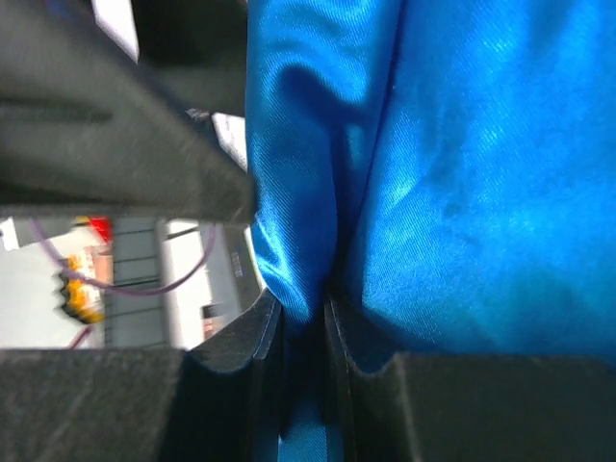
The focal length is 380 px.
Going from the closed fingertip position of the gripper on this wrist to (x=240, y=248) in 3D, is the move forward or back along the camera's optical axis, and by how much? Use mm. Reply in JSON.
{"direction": "forward", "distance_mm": 232}

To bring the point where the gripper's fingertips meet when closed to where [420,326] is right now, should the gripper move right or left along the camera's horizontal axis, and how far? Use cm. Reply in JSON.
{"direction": "right", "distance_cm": 3.1}

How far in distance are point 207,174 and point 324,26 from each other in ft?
0.18

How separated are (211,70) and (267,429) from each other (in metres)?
0.12

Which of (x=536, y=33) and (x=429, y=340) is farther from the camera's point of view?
(x=429, y=340)

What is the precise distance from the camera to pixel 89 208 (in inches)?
3.34

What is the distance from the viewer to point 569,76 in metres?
0.07

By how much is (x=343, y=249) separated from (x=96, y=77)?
0.265 feet

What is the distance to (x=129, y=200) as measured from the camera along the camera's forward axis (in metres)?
0.09

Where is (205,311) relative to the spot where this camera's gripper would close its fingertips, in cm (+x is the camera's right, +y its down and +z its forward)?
(-23.4, 15.4, 71.3)

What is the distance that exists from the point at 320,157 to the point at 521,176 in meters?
0.05

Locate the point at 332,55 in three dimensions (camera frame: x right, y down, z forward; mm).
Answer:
(7, -50, 104)

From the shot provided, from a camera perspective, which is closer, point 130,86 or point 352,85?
point 130,86

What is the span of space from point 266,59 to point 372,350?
3.15 inches

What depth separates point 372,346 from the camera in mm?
79

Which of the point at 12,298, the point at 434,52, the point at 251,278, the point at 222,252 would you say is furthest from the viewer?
the point at 12,298

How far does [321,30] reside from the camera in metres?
0.10

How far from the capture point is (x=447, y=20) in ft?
0.29

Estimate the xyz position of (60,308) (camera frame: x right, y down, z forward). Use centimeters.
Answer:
(-158.7, 46.7, 239.1)

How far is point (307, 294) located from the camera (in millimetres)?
109

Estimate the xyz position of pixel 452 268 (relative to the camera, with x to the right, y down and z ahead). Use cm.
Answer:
(3.6, 0.8, 9.5)

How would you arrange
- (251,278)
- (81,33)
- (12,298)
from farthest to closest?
1. (12,298)
2. (251,278)
3. (81,33)

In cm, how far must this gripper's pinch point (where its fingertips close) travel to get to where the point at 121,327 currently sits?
234.9

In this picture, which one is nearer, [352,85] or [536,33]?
[536,33]

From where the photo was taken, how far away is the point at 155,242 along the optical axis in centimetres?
243.7

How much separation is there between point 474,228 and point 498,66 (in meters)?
0.04

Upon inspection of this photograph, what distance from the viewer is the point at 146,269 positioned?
238.1cm
